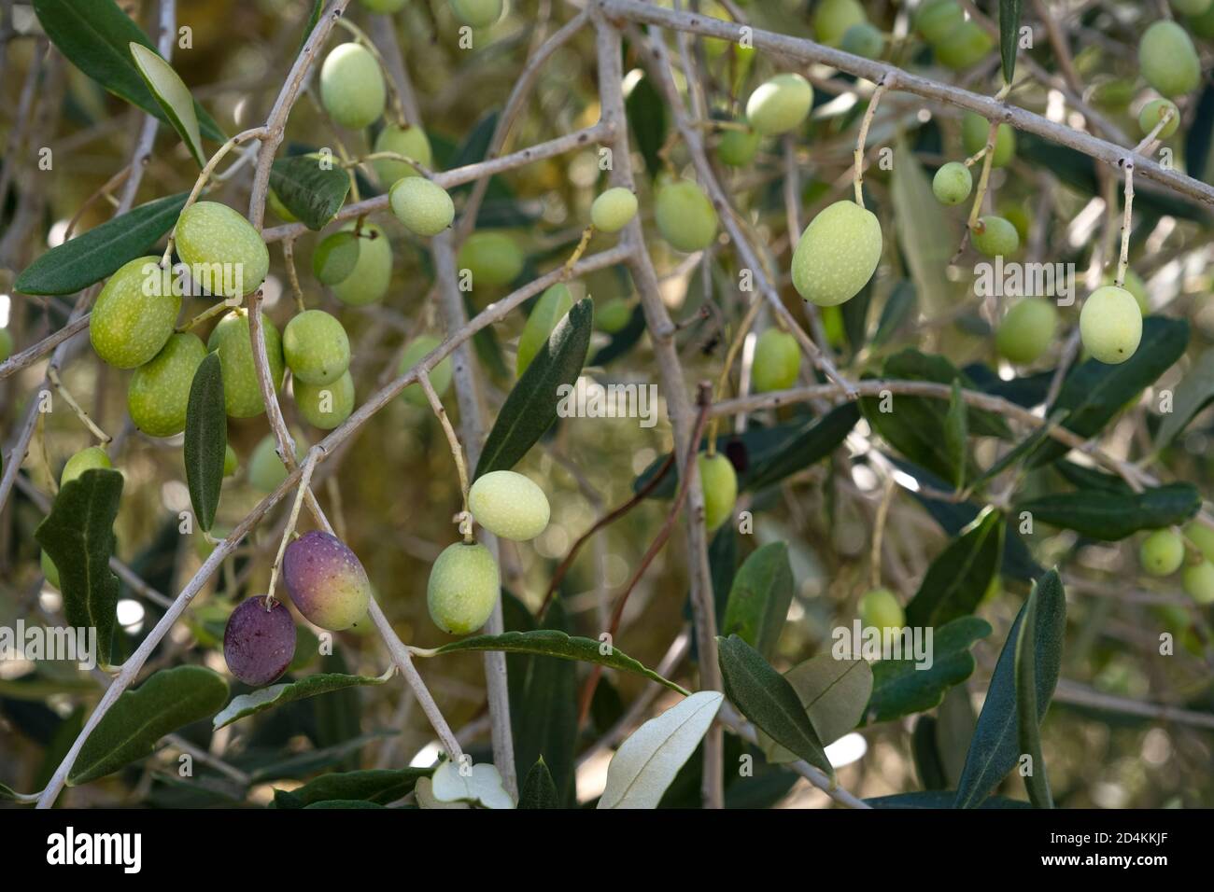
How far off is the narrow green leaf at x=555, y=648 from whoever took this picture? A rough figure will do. 36 cm
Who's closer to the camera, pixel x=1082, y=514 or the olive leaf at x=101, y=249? The olive leaf at x=101, y=249
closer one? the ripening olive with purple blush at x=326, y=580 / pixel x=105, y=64 The ripening olive with purple blush at x=326, y=580
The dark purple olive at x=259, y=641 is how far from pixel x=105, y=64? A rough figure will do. 15 cm
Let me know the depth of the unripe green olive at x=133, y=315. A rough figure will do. 36 cm
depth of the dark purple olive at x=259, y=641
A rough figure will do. 35 cm
